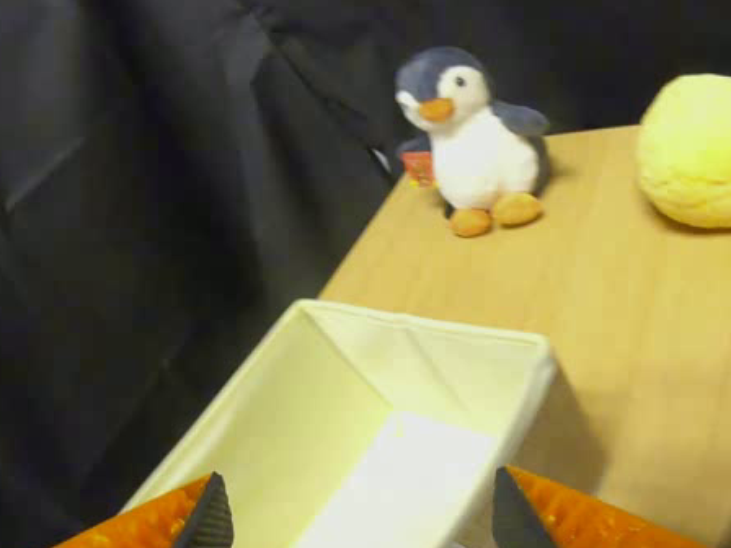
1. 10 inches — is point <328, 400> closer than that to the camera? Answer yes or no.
No
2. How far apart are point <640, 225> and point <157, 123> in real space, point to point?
32 inches
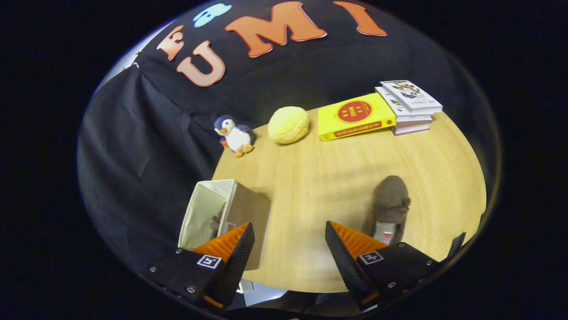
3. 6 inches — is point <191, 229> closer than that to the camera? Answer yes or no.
No
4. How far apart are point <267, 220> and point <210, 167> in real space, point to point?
35 inches
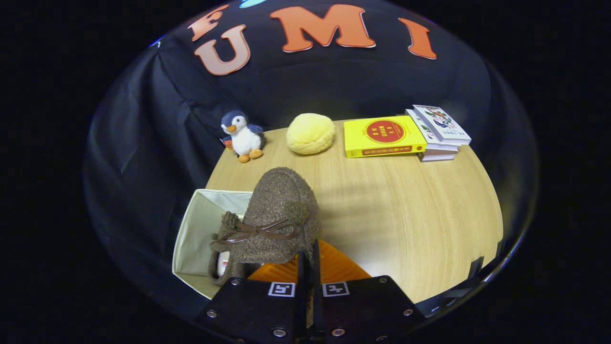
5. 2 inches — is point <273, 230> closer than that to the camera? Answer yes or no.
No
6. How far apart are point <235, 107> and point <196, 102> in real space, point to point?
13 inches
